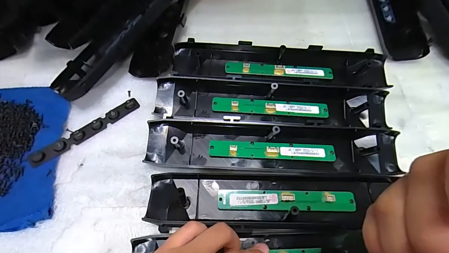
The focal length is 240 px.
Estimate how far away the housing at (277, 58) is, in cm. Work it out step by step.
Opposite edges: (173, 57), (384, 69)
True size ≈ 27.3 cm
Size in pixels = √((384 - 173)² + (69 - 57)²) = 211 px
Depth = focal length · true size / size in pixels = 240 · 27.3 / 211 = 31.1 cm
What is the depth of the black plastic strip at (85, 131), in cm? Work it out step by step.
Opposite edges: (29, 163), (138, 102)
True size ≈ 14.3 cm
Size in pixels = √((138 - 29)² + (163 - 102)²) = 125 px
Depth = focal length · true size / size in pixels = 240 · 14.3 / 125 = 27.5 cm
